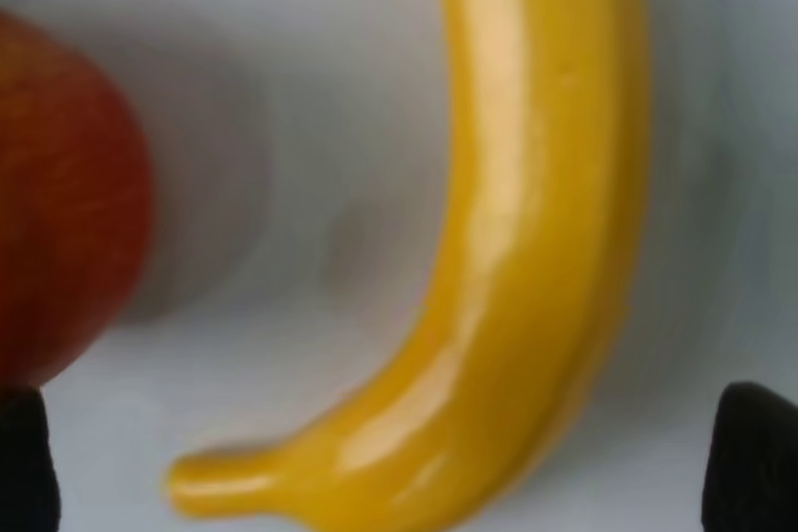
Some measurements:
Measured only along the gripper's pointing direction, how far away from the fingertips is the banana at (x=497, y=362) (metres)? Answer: 0.030 metres.
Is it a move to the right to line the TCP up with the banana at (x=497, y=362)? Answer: Yes.
